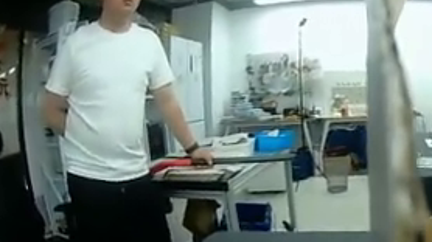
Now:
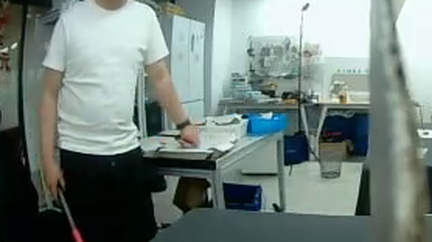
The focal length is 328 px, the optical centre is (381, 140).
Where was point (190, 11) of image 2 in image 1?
[187, 31]
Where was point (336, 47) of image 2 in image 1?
[334, 61]
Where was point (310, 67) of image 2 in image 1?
[309, 82]
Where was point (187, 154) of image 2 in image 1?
[197, 176]
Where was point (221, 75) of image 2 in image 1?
[221, 94]
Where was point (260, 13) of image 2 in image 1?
[257, 30]
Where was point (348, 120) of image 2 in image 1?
[351, 133]
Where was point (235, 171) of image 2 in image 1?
[243, 190]
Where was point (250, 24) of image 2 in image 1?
[248, 41]
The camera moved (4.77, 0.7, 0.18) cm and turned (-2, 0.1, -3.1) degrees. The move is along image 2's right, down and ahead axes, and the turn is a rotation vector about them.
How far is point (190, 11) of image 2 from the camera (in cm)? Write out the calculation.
Match in image 1: (187, 31)
Lens distortion: too large to triangulate
Depth by eye ~ 368.7 cm
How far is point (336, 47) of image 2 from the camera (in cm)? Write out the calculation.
Match in image 1: (334, 61)
Lens distortion: small
Corrected for the turn = (334, 61) rotated by (2, -0.1, 3.1) degrees = (338, 46)
Parallax in x = 338 - 336 = 2 px, too small to triangulate
Depth by eye ~ 457.0 cm
